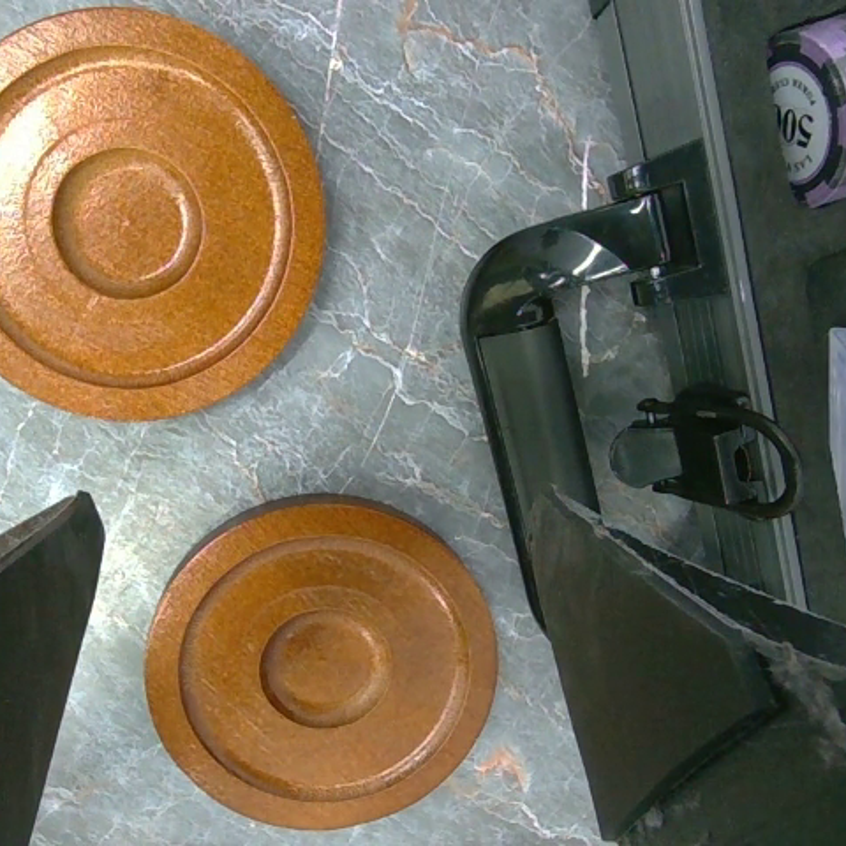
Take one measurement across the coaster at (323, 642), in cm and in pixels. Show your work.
Actual size ≈ 10.8 cm
Edges: (147, 662), (496, 662)
Apparent size = 496 − 147 = 349 px
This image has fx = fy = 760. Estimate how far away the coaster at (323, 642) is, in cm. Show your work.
Depth = focal length × actual size ÷ apparent size = 760 × 10.8 ÷ 349 = 23.5 cm
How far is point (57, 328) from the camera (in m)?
0.213
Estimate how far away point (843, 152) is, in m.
0.162
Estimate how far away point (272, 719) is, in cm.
23.9
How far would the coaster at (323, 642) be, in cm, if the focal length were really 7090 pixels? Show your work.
Depth = focal length × actual size ÷ apparent size = 7090 × 10.8 ÷ 349 = 219.4 cm
